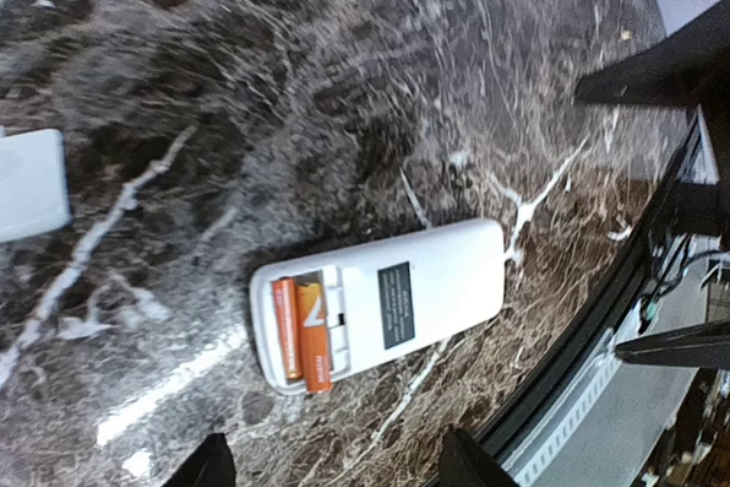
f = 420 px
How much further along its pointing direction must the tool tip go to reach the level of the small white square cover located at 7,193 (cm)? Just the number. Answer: 4.7
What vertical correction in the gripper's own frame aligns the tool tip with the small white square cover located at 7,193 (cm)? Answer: up 5.1
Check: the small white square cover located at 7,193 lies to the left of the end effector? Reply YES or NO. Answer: YES
